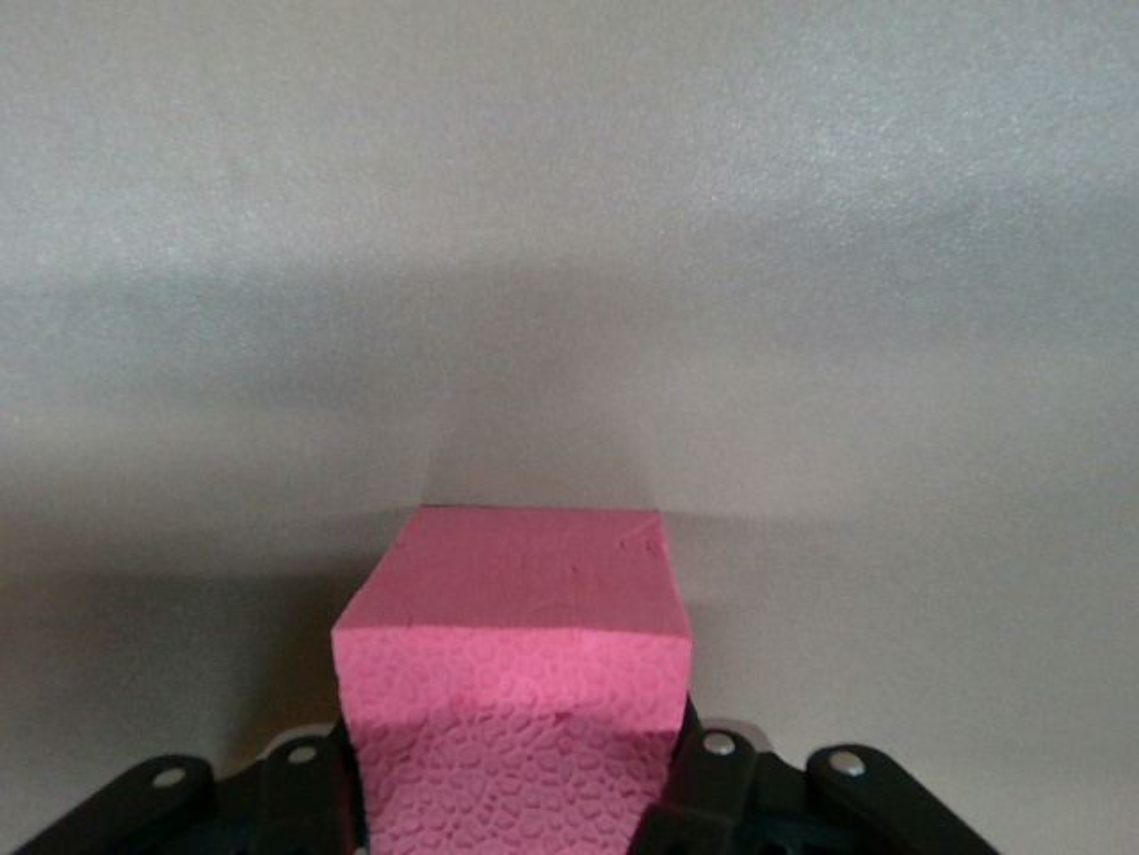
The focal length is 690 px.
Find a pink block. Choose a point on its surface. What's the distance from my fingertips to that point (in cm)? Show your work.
Where the fingertips would meet: at (528, 681), depth ≈ 16.4 cm
Pink block: at (511, 649), depth ≈ 10.8 cm
Forward = object depth − fingertip depth = 10.8 − 16.4 = -5.6 cm
Right of the fingertips ≈ 0.1 cm
Down from the fingertips ≈ -2.5 cm
Straight-line distance = √(forward² + right² + down²) = √((-5.6)² + 0.1² + (-2.5)²) = 6.1 cm
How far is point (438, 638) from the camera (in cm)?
10.8
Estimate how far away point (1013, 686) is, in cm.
17.3
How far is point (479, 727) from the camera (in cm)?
11.1
